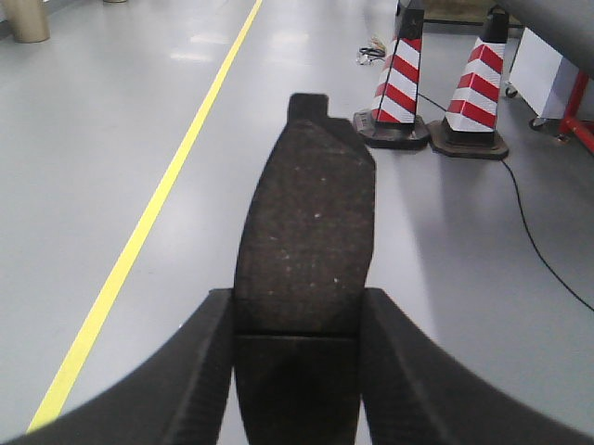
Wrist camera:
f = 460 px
Depth comparison of the spot at (63, 306) and the spot at (363, 380): the farther is the spot at (63, 306).
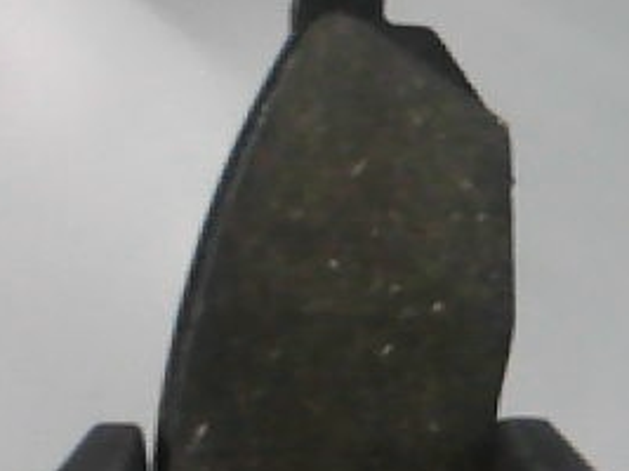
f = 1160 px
Depth comparison of the spot at (290, 180) and the spot at (519, 248): the farther is the spot at (519, 248).
